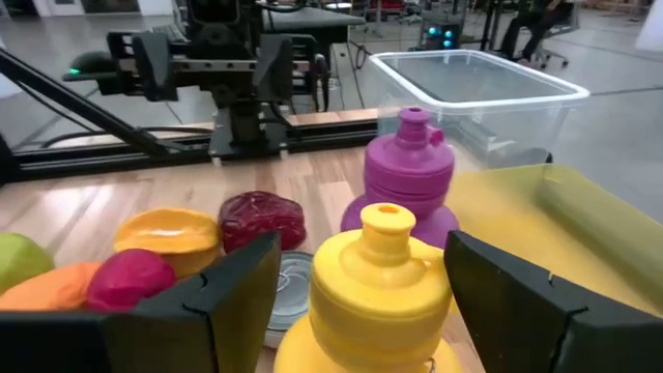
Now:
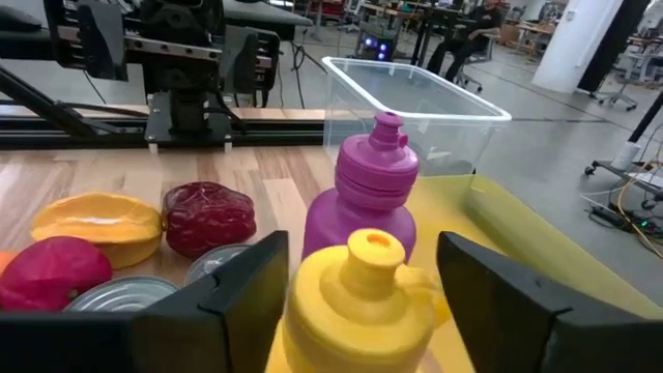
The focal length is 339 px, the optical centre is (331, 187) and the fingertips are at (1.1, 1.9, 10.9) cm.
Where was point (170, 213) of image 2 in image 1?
[224, 224]
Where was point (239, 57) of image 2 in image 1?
[274, 64]
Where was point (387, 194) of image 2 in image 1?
[418, 197]
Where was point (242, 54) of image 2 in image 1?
[277, 61]
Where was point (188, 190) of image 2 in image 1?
[240, 200]
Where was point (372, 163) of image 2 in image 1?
[398, 165]
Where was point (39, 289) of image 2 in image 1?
[115, 296]
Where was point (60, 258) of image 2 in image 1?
[131, 268]
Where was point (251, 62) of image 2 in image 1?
[287, 68]
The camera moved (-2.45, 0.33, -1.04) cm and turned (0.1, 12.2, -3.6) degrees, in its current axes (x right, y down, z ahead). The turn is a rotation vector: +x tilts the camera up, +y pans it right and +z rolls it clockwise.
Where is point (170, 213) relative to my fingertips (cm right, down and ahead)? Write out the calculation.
Same point in image 1: (224, 224)
Lens distortion: small
With the camera's turn undone = (224, 224) rotated by (-0.1, -12.2, 3.6) degrees = (135, 218)
Shift in x = 135 - 170 = -35 px
Pixels from centre = 135 - 331 = -196 px
Depth = (focal length * move right - pixels from centre * move ahead) / shift = (339 * (-2.45) - (-196) * (-1.04)) / (-35) = (-830.55 - 203.84) / (-35) = -1034.39 / (-35) = 29.6 cm
Right of the camera = (x - centre x) * depth / focal length = (170 - 331) * 29.6 / 339 = -14.1 cm
Down from the camera = (y - centre y) * depth / focal length = (213 - 187) * 29.6 / 339 = 2.3 cm
Offset = (right, down, depth) - fingertips = (-14.1, 2.3, 29.6) - (1.1, 1.9, 10.9) = (-15.2, 0.4, 18.7) cm
If I closed now, would that point be between the fingertips? no
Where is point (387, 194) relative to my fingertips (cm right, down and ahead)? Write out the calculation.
Same point in image 1: (418, 197)
Lens distortion: small
With the camera's turn undone = (418, 197) rotated by (-0.1, -12.2, 3.6) degrees = (343, 200)
Shift in x = 343 - 387 = -44 px
Pixels from centre = 343 - 331 = 12 px
Depth = (focal length * move right - pixels from centre * move ahead) / shift = (339 * (-2.45) - 12 * (-1.04)) / (-44) = (-830.55 - (-12.48)) / (-44) = -818.07 / (-44) = 18.6 cm
Right of the camera = (x - centre x) * depth / focal length = (387 - 331) * 18.6 / 339 = 3.1 cm
Down from the camera = (y - centre y) * depth / focal length = (194 - 187) * 18.6 / 339 = 0.4 cm
Offset = (right, down, depth) - fingertips = (3.1, 0.4, 18.6) - (1.1, 1.9, 10.9) = (2.0, -1.5, 7.7) cm
If I closed now, would that point be between the fingertips? no
